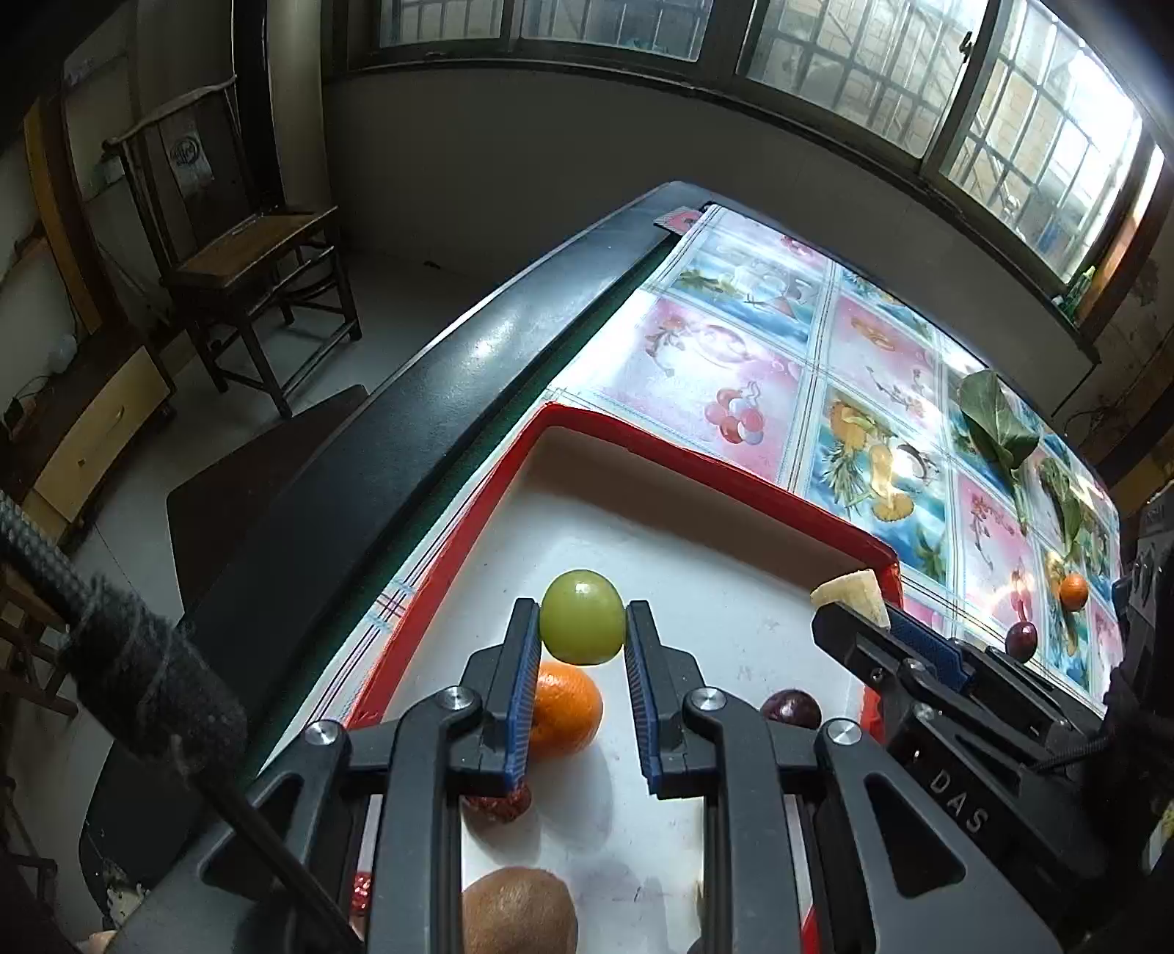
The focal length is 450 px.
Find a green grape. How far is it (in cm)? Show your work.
Pixel: (582, 617)
Edge pixels: (582, 569), (582, 665)
Apparent span = 665 - 569 = 96 px
True span ≈ 2.5 cm
Depth = focal length * true span / apparent span = 450 * 2.5 / 96 = 11.7 cm
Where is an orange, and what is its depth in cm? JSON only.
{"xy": [563, 709], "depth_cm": 13.5}
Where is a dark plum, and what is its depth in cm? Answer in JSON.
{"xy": [791, 709], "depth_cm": 15.3}
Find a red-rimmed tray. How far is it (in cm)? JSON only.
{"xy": [665, 448], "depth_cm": 20.7}
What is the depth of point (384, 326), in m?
1.359
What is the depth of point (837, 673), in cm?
18.4
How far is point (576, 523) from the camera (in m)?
0.208
